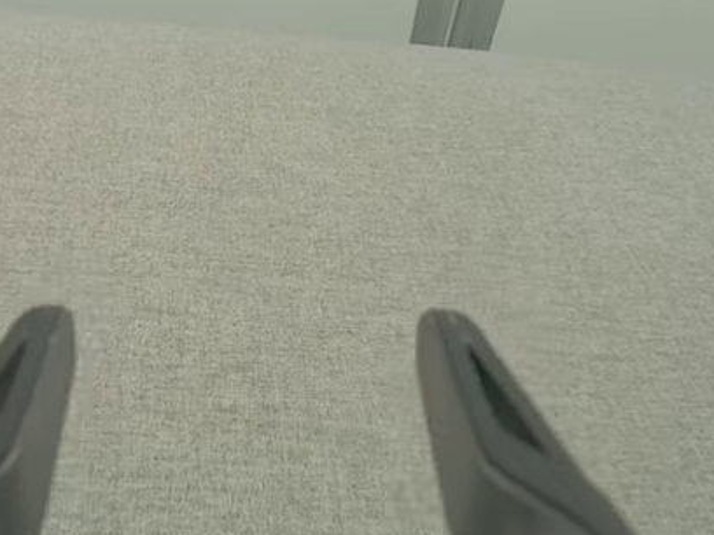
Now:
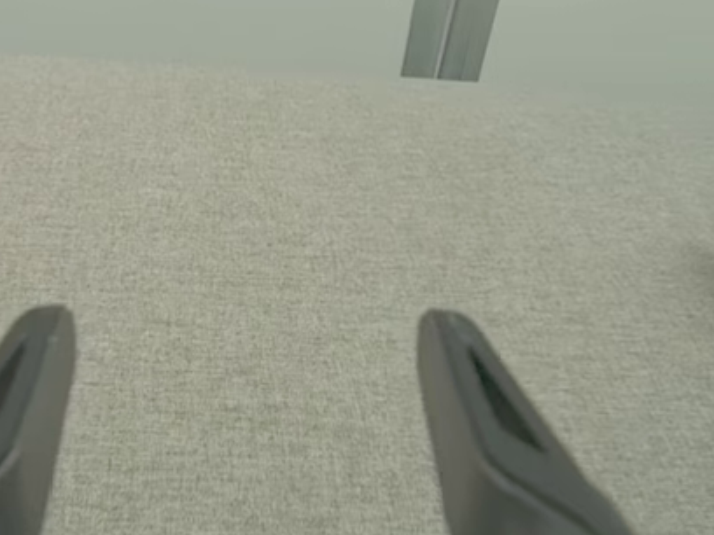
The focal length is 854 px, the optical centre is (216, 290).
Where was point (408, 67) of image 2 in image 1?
[418, 32]
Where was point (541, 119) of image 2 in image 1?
[561, 93]
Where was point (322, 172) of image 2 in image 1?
[329, 146]
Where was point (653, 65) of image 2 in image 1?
[672, 36]
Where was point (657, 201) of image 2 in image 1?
[685, 185]
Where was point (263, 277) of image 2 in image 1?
[263, 261]
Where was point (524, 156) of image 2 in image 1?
[543, 133]
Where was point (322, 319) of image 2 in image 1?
[327, 309]
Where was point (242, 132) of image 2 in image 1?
[244, 100]
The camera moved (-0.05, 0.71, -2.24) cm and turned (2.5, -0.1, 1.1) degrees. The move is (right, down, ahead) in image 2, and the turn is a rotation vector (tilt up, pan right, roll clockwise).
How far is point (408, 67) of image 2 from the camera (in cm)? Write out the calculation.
In image 1: (418, 32)
Lens distortion: small
Without the rotation = (418, 32) rotated by (-2.5, 0.1, -1.1) degrees = (413, 68)
Shift in x = 413 - 408 = 5 px, too small to triangulate
Depth by eye ≈ 79.8 cm
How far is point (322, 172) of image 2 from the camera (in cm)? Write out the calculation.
In image 1: (329, 146)
Lens distortion: small
Without the rotation = (329, 146) rotated by (-2.5, 0.1, -1.1) degrees = (327, 182)
Shift in y = 182 - 172 = 10 px
Pixels from centre = 182 - 290 = -108 px
Depth = (focal length · move down - pixels from centre · move ahead) / shift = (854 · 0.71 - (-108) · (-2.24)) / 10 = (606.34 - 241.92) / 10 = 364.42 / 10 = 36.4 cm
